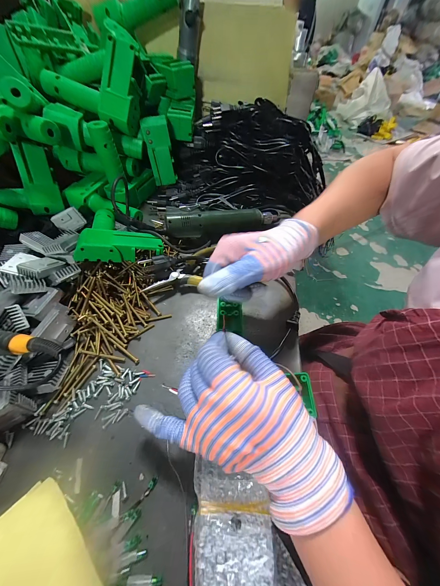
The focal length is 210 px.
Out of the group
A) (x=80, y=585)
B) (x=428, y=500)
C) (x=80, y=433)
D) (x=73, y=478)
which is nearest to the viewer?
(x=80, y=585)

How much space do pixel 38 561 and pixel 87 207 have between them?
456 mm

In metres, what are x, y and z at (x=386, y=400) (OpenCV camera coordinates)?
(0.161, 0.104, 0.202)

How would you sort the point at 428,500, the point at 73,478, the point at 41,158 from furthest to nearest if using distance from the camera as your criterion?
the point at 41,158
the point at 73,478
the point at 428,500

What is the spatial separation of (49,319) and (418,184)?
44.6 cm

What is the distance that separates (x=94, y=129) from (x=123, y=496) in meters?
0.478

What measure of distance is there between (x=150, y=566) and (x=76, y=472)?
102mm

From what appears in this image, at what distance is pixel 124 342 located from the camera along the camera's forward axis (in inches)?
10.91

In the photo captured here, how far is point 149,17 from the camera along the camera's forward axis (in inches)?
16.65

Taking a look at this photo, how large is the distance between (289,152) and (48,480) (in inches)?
23.63

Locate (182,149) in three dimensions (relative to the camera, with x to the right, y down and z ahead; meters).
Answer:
(-0.086, -0.333, 0.488)

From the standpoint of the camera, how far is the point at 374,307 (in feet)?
4.153

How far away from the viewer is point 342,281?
1.357 metres

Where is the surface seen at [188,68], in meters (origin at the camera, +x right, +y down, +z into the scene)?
(-0.061, -0.437, 0.408)

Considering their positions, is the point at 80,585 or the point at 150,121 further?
the point at 150,121

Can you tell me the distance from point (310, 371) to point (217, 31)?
73.2 centimetres

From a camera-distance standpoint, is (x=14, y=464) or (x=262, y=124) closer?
(x=14, y=464)

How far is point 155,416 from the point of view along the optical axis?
0.608 ft

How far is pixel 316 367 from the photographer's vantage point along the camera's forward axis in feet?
1.075

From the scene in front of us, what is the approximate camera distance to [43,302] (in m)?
0.263

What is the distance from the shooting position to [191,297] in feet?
1.076

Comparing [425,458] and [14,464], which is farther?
[14,464]

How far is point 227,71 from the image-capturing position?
2.118ft
